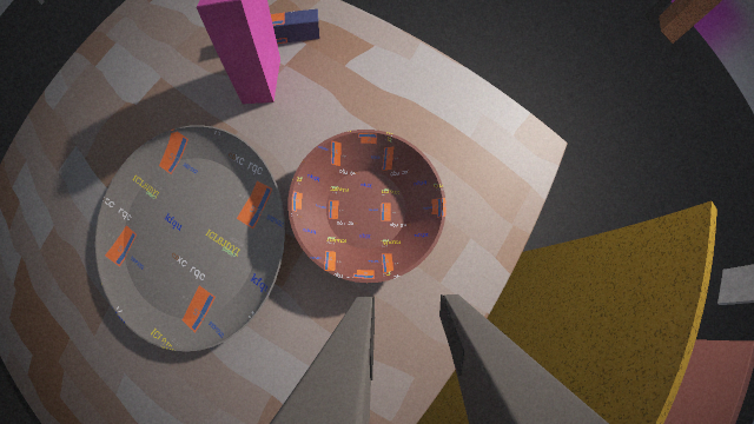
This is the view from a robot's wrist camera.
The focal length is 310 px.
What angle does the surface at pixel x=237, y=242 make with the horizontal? about 0 deg
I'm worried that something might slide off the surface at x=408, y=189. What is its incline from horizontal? about 43 deg
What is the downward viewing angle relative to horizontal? about 76 deg
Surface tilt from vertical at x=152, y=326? about 59 deg
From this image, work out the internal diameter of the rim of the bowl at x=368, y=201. about 13.6 centimetres
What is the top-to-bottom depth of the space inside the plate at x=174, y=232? about 2.0 centimetres
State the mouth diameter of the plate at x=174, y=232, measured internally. about 23.1 centimetres
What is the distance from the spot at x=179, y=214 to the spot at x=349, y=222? about 18.4 centimetres
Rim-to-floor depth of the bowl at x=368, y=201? about 2.8 centimetres
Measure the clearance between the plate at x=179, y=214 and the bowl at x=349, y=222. about 1.5 centimetres
